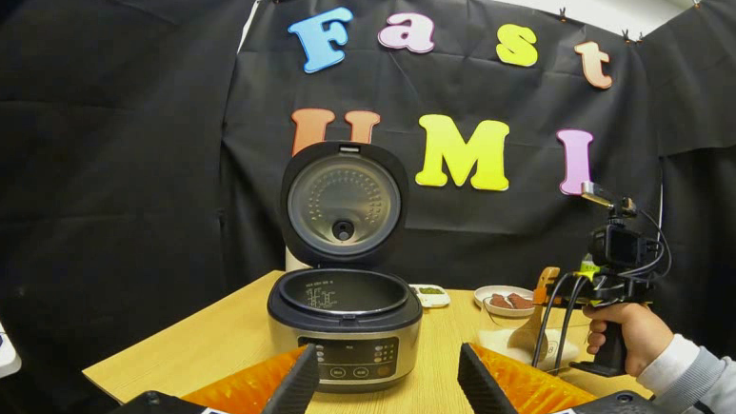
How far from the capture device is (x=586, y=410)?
5.5cm

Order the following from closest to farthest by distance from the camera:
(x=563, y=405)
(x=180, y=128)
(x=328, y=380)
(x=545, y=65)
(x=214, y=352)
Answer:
(x=563, y=405)
(x=328, y=380)
(x=214, y=352)
(x=180, y=128)
(x=545, y=65)

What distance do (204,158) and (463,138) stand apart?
89.2 cm

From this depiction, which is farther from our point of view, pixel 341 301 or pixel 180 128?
pixel 180 128

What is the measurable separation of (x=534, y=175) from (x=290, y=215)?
846 mm

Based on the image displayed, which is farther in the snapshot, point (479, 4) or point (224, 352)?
point (479, 4)

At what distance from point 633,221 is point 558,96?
0.606 meters

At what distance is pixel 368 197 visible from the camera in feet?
1.748

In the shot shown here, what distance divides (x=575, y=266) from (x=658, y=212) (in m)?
0.425

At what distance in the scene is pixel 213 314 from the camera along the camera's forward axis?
546 mm

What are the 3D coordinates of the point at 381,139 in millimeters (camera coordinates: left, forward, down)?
(-42, 998, -258)

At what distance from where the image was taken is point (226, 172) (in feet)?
3.322

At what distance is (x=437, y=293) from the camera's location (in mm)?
774

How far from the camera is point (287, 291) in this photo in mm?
412

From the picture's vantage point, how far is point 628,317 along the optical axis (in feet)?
0.724

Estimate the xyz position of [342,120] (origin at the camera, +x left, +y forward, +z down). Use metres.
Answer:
(0.093, 1.006, -0.338)

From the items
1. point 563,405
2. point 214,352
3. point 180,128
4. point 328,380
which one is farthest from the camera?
point 180,128

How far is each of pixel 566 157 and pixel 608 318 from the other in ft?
2.860

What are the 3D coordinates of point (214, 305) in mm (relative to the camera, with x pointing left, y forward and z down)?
(357, 600, 247)

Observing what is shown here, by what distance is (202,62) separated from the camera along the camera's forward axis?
2.723ft

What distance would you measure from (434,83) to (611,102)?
2.365ft

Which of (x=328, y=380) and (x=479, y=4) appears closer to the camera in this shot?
(x=328, y=380)

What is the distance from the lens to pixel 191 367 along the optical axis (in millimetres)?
338
